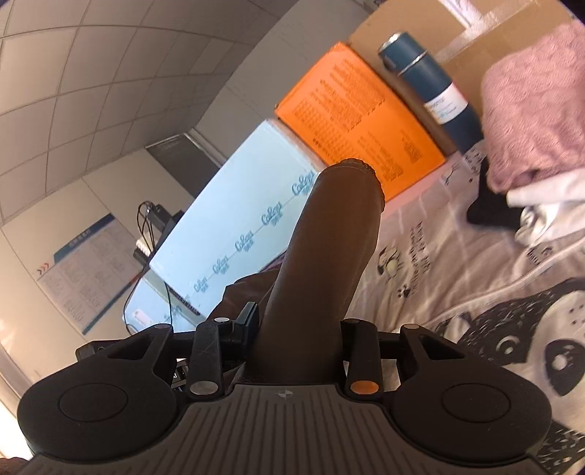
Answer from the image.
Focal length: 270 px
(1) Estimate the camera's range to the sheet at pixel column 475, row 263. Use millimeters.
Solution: approximately 196 millimeters
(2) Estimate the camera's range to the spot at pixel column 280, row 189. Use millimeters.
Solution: approximately 493 millimeters
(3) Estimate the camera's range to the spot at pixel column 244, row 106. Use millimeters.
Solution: approximately 3723 millimeters
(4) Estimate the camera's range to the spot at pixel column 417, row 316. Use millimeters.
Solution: approximately 216 millimeters
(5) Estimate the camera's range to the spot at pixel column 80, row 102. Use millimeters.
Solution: approximately 1537 millimeters
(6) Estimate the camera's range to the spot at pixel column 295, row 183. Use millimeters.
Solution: approximately 484 millimeters
